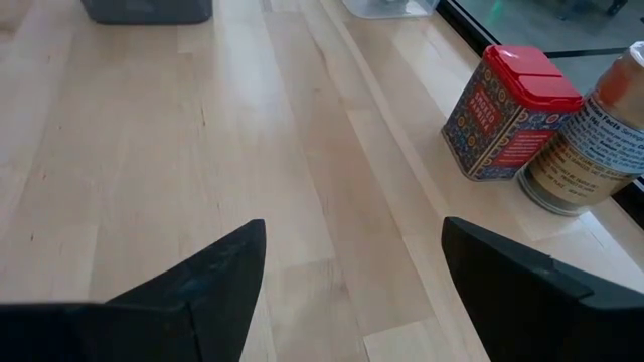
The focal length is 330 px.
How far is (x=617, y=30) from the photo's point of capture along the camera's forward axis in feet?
8.730

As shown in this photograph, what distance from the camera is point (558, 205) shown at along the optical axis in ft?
0.791

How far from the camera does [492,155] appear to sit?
0.782 ft

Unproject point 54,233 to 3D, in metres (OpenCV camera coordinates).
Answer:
(-0.160, 0.031, 0.194)

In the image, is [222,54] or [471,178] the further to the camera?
[222,54]

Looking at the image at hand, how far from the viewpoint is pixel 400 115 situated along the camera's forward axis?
30.0 centimetres

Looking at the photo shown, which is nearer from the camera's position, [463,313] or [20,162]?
[463,313]

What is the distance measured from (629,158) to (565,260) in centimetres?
7.7

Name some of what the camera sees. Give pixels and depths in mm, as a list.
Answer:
- red tin (508, 111): 215 mm
- jar (595, 141): 202 mm

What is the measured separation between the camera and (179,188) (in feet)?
0.736

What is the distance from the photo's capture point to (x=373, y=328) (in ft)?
0.602

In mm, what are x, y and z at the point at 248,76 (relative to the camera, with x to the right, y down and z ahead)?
(-70, -100, 308)

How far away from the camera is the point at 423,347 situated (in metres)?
0.180

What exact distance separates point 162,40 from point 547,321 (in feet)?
1.237

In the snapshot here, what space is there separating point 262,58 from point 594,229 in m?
0.322

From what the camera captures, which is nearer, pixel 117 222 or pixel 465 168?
pixel 117 222

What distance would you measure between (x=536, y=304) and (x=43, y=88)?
354mm

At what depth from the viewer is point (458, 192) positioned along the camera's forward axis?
252 mm
